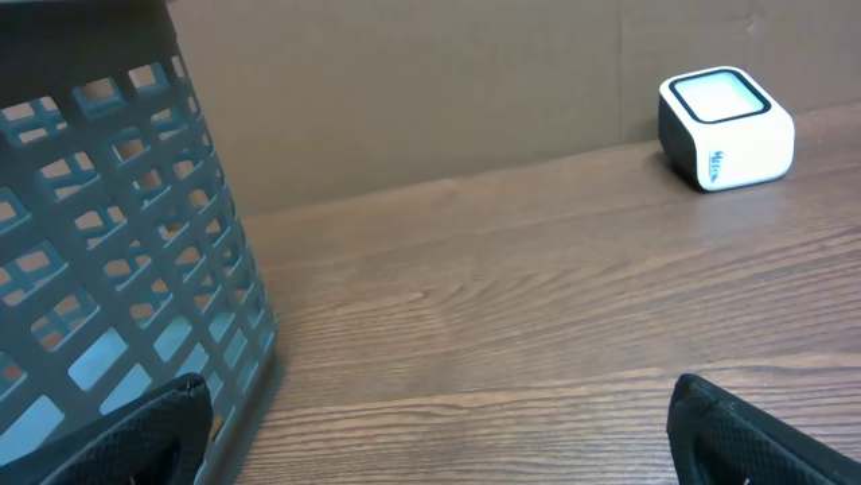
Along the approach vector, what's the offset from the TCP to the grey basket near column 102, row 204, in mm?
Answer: Roughly 117mm ahead of the tips.
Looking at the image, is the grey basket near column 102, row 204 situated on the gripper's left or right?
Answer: Left, judging by the image.
